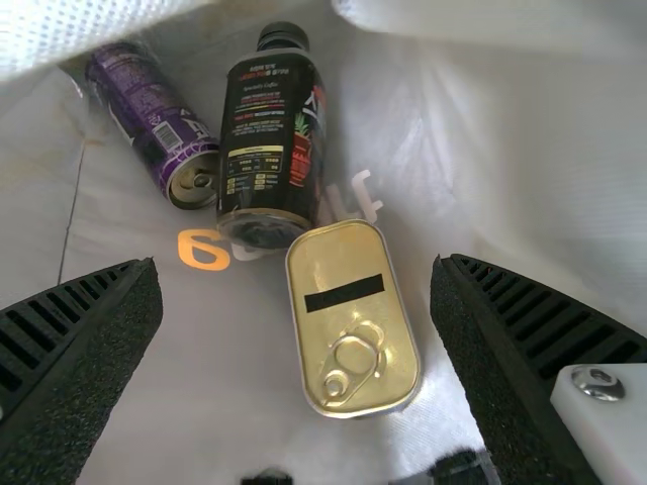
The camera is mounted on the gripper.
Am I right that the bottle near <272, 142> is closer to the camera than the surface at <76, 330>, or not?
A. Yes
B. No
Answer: B
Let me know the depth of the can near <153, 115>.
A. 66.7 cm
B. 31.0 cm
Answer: B
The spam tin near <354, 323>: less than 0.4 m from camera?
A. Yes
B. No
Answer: A
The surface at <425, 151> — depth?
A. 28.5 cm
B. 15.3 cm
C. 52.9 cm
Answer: A
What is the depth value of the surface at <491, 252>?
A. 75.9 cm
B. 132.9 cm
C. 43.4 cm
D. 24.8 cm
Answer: D
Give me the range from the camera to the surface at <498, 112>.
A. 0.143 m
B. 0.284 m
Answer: B
